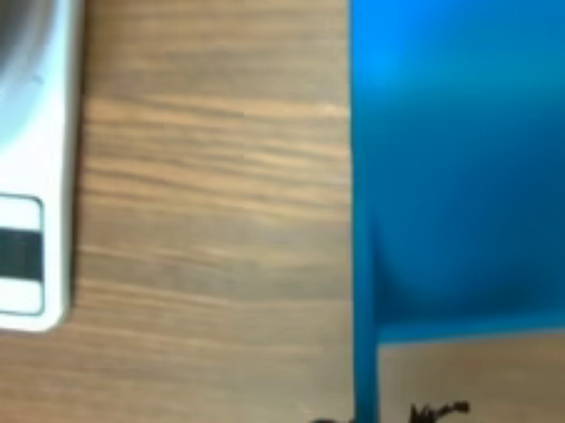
- Camera distance of pixel (392, 160) in cm? Round it.
- ~9 centimetres
- In this picture, how far from the camera is pixel (561, 135) in cm? Round it.
- ~9 centimetres
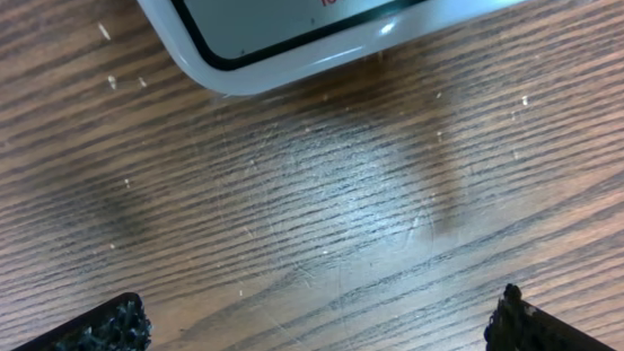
- Camera distance of pixel (499, 69) in cm? Round it.
- ~9 centimetres
- In this picture, how far from the camera is pixel (546, 300) in cm? Round it.
- ~13 centimetres
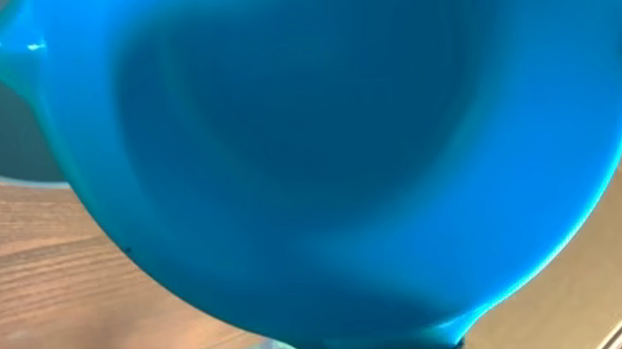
- Camera distance of pixel (572, 29) in cm? Round it.
- ~9 centimetres
- In this picture, how far from the camera is pixel (422, 68) in cm? Round it.
- ~12 centimetres
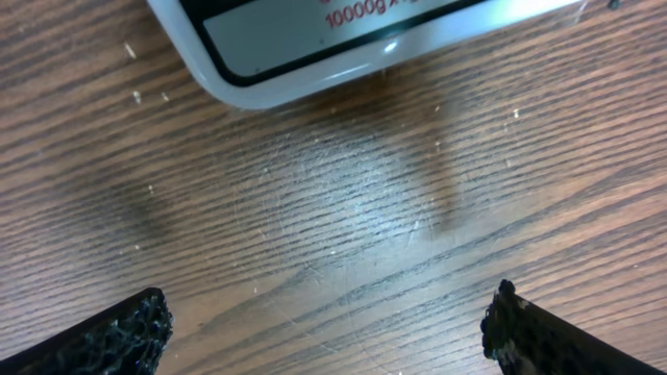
- Camera distance of pixel (551, 208) in cm? Round it.
- ~11 centimetres
- In this picture, how far from the camera is pixel (220, 167) in cm? Round it.
- ~10 centimetres
